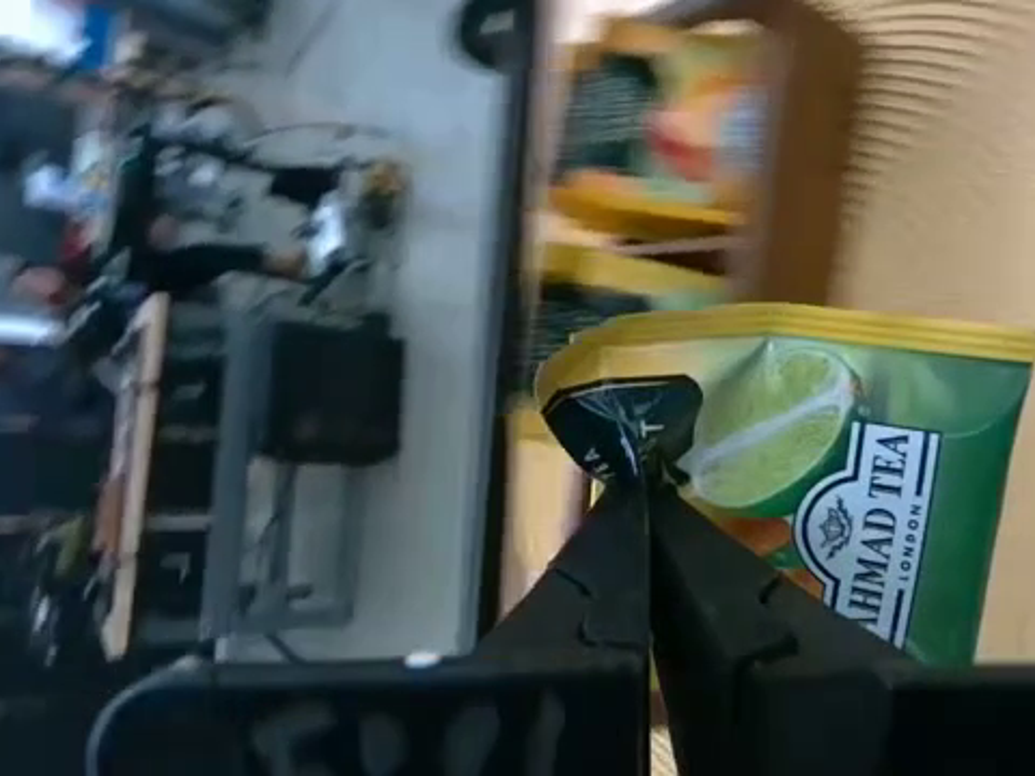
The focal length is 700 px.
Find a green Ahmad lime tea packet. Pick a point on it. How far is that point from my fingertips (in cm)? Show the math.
Where the fingertips would meet: at (652, 516), depth ≈ 11.0 cm
Green Ahmad lime tea packet: at (824, 419), depth ≈ 10.7 cm
Ahead = object depth - fingertip depth = 10.7 - 11.0 = -0.3 cm
Right of the fingertips ≈ 2.6 cm
Down from the fingertips ≈ -1.5 cm
Distance = √(ahead² + right² + down²) = √((-0.3)² + 2.6² + (-1.5)²) = 3.0 cm
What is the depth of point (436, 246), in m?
2.47
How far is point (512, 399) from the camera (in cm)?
40.1
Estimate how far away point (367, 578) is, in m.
2.66
